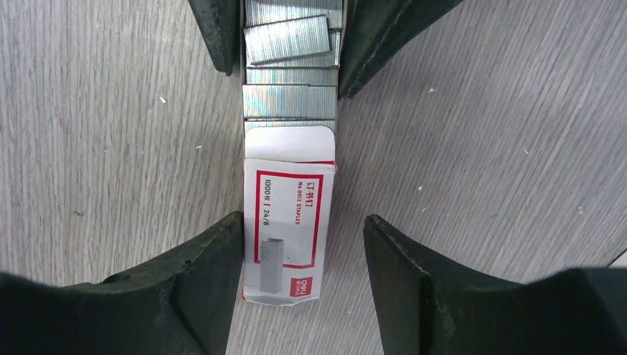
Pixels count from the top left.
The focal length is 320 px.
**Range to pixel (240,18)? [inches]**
4

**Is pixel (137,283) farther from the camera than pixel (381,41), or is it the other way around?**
pixel (381,41)

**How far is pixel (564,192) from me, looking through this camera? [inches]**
6

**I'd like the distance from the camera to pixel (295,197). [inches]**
5

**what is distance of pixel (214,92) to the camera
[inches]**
5

